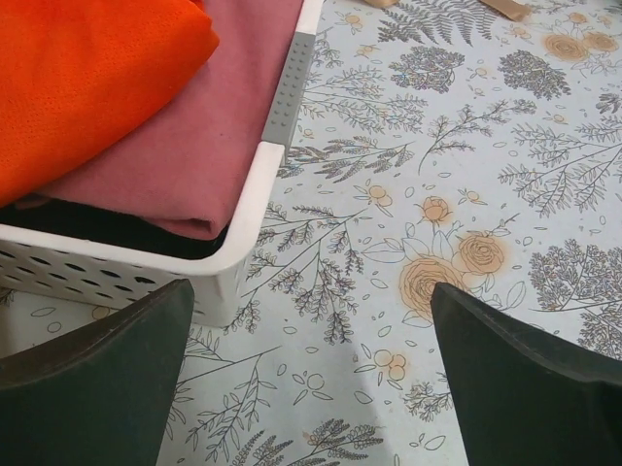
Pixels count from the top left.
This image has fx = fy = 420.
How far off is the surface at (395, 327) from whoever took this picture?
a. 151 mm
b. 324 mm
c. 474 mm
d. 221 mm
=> d.
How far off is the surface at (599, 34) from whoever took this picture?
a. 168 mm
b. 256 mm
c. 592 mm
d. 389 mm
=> d.
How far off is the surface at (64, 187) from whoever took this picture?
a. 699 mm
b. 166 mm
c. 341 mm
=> b.
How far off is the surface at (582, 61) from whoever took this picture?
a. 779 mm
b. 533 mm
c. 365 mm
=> c.
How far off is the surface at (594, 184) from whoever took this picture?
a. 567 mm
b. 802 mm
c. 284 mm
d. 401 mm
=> c.
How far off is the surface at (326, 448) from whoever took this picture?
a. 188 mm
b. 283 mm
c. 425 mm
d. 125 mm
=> a.
